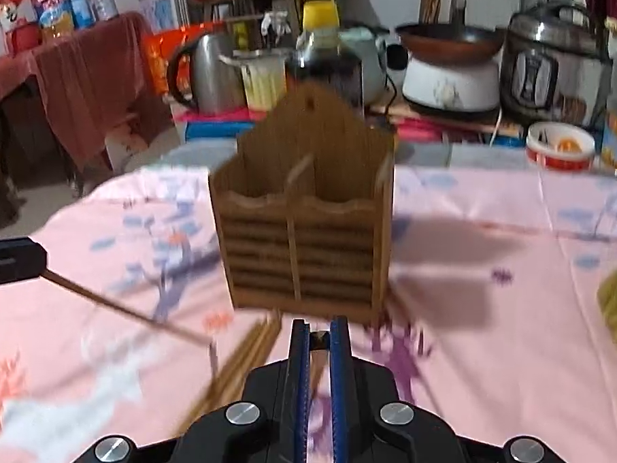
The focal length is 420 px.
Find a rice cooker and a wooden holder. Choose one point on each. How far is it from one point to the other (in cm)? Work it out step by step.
Rice cooker: at (556, 64), depth ≈ 72.0 cm
Wooden holder: at (303, 197), depth ≈ 34.6 cm
Difference in the image plane ≈ 58.7 cm
Depth difference = 72.0 - 34.6 = 37.4 cm
Straight-line distance = sqrt(difference in the image plane^2 + depth difference^2) = sqrt(58.7^2 + 37.4^2) = 69.6 cm
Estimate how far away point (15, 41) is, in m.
1.266
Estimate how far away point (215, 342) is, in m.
0.349
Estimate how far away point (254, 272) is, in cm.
36.7
